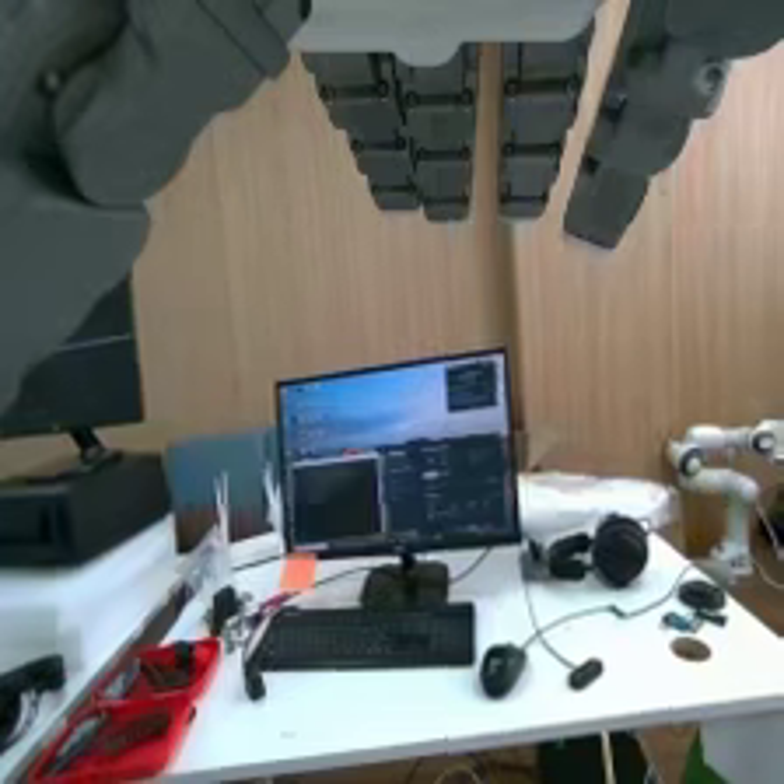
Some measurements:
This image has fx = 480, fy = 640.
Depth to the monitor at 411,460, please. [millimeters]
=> About 1084 mm from the camera.
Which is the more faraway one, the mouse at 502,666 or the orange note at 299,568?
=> The orange note.
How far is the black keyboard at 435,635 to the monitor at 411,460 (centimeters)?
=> Estimated: 29.1 cm.
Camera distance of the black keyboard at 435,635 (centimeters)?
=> 91.8 cm from the camera.
